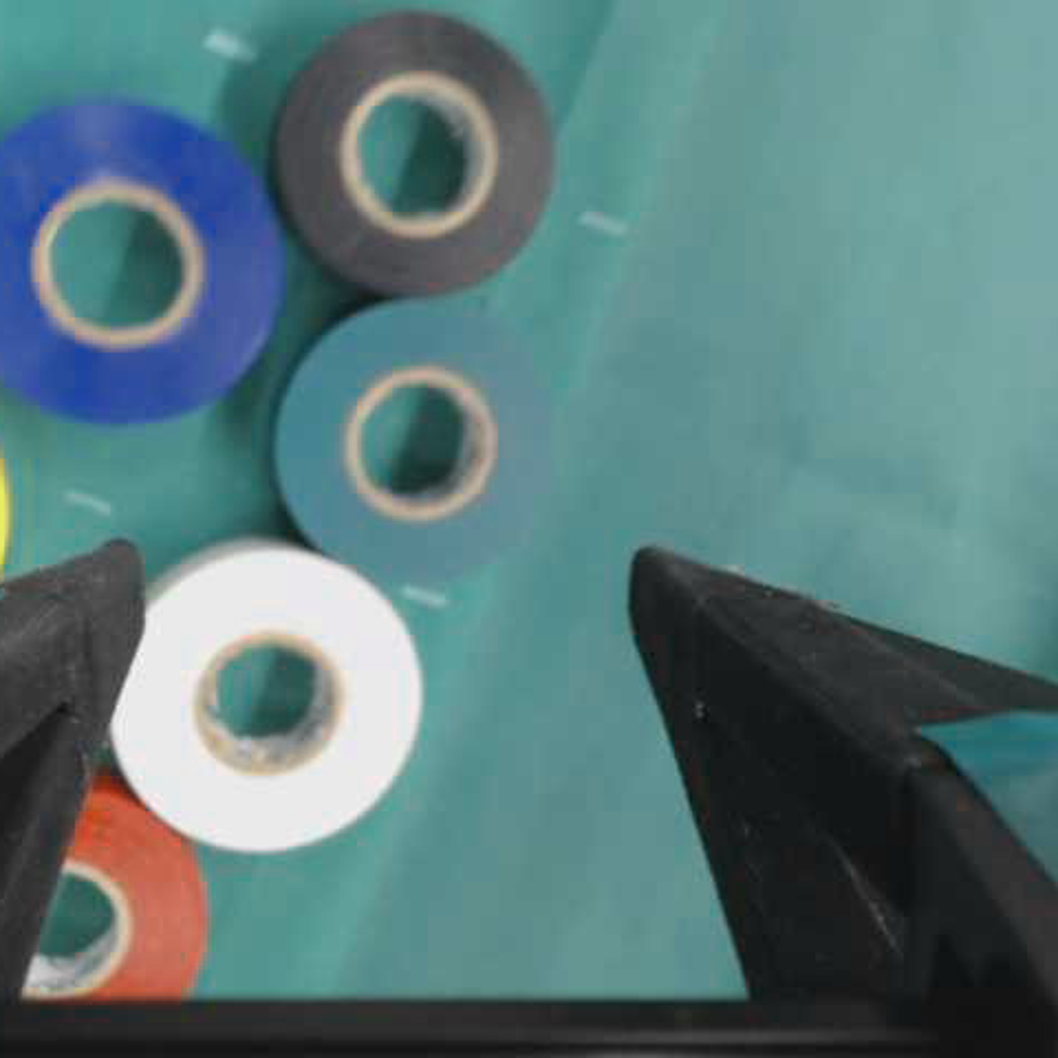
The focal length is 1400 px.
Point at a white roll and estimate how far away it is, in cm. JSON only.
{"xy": [270, 693], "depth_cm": 37.1}
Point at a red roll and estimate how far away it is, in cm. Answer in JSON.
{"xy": [106, 902], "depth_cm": 37.1}
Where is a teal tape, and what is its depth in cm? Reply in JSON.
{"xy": [413, 444], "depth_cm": 36.7}
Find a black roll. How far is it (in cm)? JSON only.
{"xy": [413, 150], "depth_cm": 35.5}
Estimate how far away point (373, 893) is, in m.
0.40
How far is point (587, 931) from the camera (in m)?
0.41
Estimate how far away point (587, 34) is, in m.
0.36
